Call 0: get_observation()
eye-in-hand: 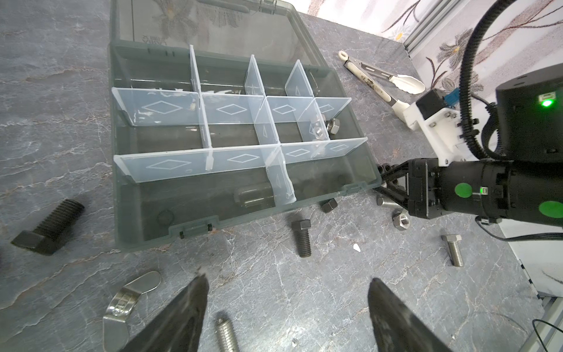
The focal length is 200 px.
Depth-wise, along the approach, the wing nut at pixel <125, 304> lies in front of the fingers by 0.037 meters.
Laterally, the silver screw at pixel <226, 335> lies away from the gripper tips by 0.054 meters left.
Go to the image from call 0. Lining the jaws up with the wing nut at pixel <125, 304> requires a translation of 0.129 meters left and 0.070 meters down.
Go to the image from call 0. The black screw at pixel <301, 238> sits 0.145 meters from the gripper's fingertips.
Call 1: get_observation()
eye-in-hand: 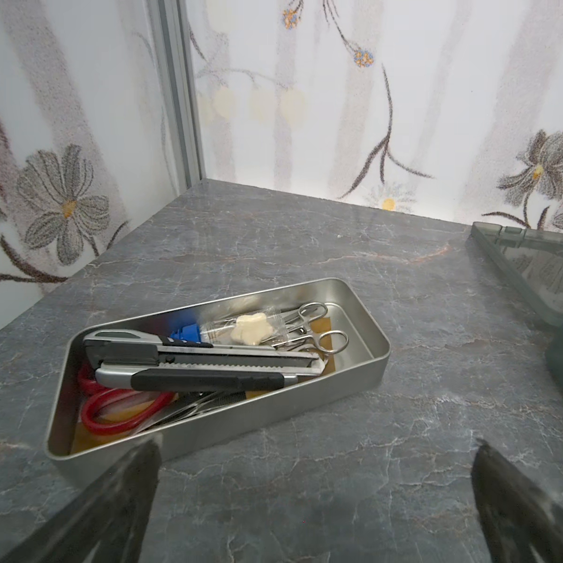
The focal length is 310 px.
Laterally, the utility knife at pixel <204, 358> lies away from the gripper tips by 0.070 meters left.
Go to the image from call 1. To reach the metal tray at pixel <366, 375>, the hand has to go right.
